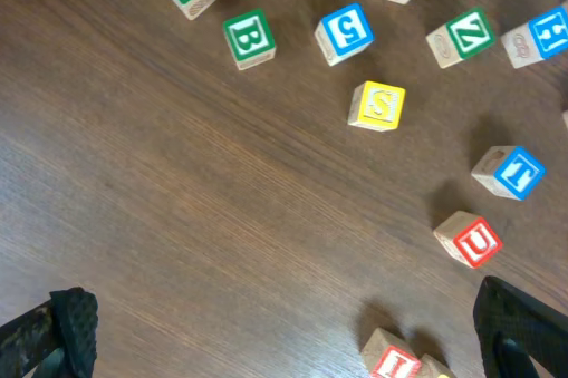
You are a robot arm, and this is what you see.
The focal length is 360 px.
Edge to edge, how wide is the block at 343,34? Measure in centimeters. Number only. 4
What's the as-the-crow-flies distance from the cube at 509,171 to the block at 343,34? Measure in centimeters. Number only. 16
